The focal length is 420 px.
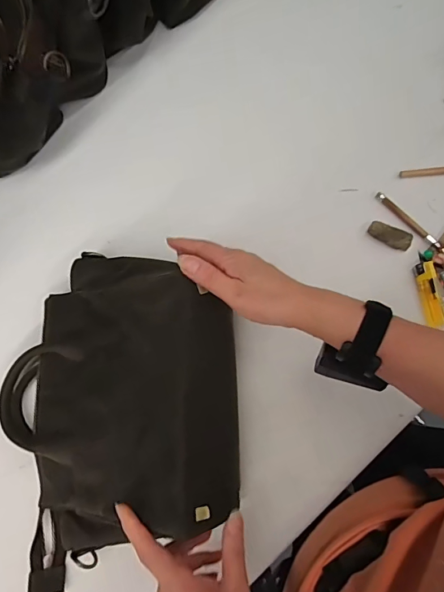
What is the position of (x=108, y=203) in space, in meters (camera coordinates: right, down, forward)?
(-0.138, -0.115, 0.548)

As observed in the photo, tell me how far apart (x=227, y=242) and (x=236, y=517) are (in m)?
0.32

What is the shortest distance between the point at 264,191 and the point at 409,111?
0.21 meters

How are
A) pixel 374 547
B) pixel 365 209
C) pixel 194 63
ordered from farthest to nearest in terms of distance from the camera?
1. pixel 194 63
2. pixel 365 209
3. pixel 374 547

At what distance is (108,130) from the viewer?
56.3 cm

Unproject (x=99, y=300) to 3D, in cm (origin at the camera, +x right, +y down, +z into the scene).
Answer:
(-12.8, 0.5, 46.8)

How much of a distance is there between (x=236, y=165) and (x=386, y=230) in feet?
0.68

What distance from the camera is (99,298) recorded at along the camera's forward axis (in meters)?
0.47

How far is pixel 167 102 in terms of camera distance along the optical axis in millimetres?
563

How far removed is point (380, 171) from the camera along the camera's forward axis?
19.92 inches

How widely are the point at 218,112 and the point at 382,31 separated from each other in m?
0.26

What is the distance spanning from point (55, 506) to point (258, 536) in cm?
21.7

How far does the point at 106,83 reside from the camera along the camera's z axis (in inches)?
22.65

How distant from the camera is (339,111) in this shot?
1.746 ft

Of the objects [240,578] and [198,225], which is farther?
[198,225]

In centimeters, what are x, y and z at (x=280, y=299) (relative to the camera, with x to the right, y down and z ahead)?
(5.2, 0.3, 35.9)

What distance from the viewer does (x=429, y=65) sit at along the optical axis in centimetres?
53.9

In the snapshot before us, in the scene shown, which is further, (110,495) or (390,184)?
(390,184)

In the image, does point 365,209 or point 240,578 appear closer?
point 240,578

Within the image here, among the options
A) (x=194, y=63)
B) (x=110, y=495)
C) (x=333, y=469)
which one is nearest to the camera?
(x=110, y=495)

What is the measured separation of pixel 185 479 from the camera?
1.201 feet

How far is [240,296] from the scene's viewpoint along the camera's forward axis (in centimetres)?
36.4

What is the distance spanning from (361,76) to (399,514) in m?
0.52
